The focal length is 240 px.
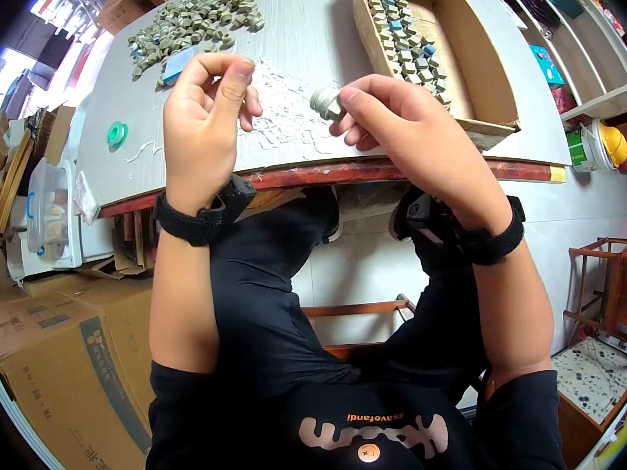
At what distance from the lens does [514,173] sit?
0.313 metres

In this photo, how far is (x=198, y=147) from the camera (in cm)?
14.0

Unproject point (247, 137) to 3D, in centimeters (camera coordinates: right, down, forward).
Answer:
(-10.0, -14.6, 33.3)

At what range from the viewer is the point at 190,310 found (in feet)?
0.617

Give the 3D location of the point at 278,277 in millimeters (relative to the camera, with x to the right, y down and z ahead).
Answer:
(-47, 57, 318)

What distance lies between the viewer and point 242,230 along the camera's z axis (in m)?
0.317

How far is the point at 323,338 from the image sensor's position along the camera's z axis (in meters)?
0.944

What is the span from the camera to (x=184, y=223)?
0.557 feet

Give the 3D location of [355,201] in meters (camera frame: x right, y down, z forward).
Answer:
(0.121, -0.097, 0.688)

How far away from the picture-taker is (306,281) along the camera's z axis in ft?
3.110

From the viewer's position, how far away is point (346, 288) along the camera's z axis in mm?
965

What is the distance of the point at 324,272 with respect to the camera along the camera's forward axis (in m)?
0.966
